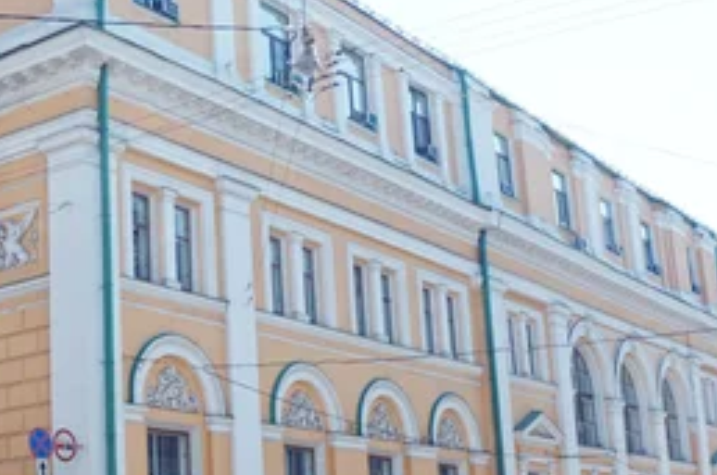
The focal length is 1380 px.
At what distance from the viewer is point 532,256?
4051 centimetres

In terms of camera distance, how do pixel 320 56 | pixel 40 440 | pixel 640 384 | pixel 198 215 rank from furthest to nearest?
1. pixel 640 384
2. pixel 320 56
3. pixel 198 215
4. pixel 40 440

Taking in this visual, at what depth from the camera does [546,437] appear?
127 ft

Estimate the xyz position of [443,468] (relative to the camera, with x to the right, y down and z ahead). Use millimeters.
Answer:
(2066, 5673, 34223)

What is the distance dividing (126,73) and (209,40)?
11.1ft

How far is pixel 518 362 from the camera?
38.6 m

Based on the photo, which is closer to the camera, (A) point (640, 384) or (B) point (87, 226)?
(B) point (87, 226)

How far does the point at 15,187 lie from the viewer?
25693mm

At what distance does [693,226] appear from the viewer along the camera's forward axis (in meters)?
55.8

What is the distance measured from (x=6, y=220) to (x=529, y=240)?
18155 millimetres

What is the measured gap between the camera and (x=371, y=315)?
32604mm

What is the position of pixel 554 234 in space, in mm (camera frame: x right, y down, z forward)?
(5725, -56, 42046)

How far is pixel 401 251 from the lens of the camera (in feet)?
112

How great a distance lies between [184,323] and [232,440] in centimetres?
242

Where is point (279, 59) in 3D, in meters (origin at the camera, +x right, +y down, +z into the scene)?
(-1.76, -3.93, 30.77)

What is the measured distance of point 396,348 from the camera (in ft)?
108

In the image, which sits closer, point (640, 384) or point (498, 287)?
point (498, 287)

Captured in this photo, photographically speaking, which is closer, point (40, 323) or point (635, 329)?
point (40, 323)

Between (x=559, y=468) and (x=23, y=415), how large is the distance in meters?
19.2

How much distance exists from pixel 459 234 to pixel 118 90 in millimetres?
13664

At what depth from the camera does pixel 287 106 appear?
30421 mm

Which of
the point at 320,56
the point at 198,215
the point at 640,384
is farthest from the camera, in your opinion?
the point at 640,384

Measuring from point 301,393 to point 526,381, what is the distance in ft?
37.1
